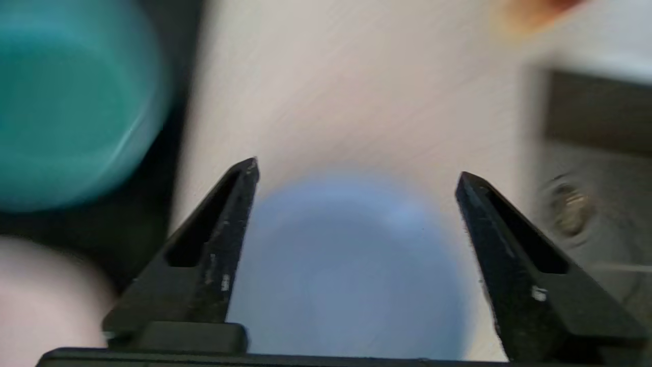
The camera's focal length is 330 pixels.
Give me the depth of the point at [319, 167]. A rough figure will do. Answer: 0.26 meters.
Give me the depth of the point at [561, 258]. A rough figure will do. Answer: 0.08 meters.
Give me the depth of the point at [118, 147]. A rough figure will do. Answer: 0.19 meters.
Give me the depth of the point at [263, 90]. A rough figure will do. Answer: 0.26 meters.
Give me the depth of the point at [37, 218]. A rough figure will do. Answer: 0.23 meters.
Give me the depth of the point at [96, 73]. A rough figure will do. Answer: 0.22 meters.
